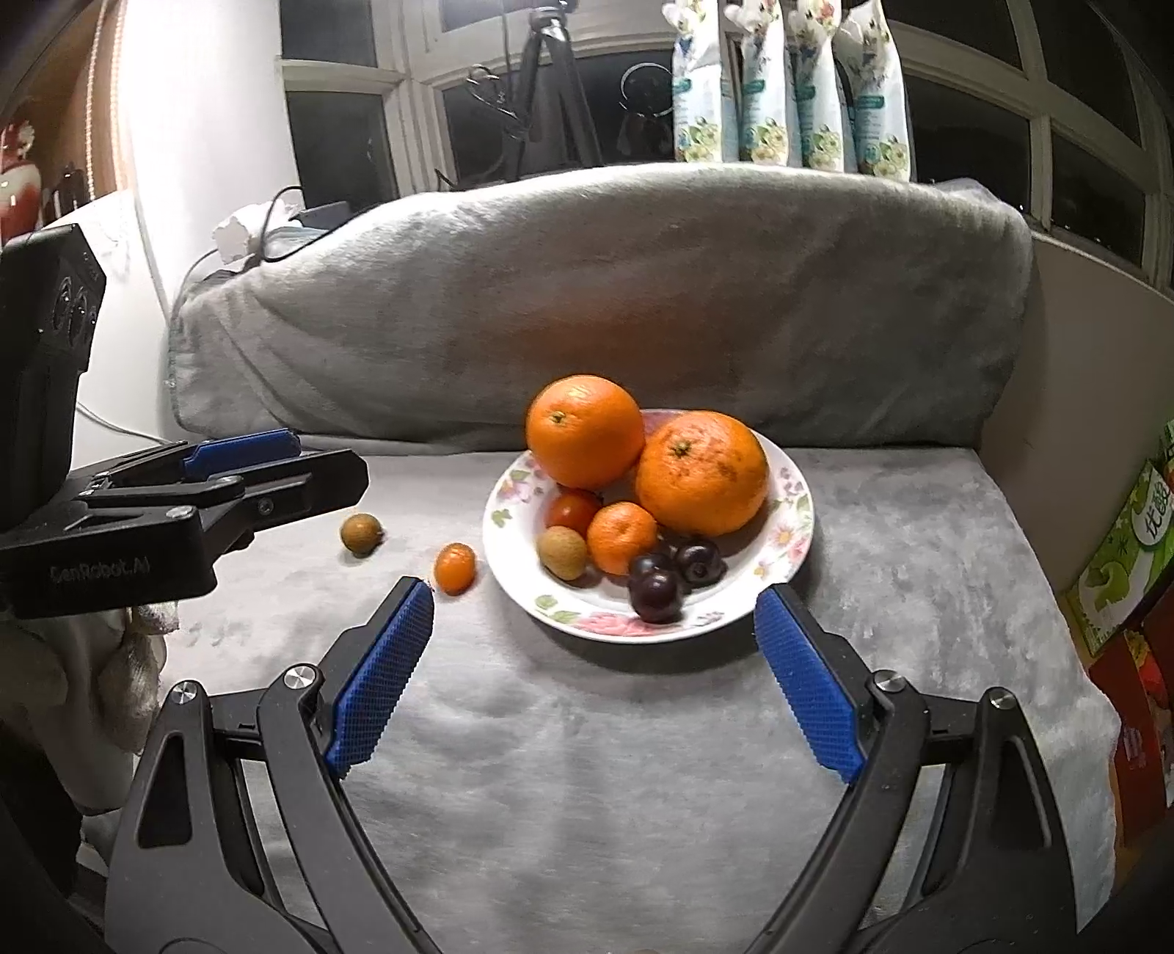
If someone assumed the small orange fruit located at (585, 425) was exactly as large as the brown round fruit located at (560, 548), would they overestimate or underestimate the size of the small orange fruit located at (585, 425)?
Underestimate.
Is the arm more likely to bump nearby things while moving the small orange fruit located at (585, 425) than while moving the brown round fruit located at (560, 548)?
Yes.
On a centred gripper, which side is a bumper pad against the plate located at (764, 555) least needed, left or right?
Left.
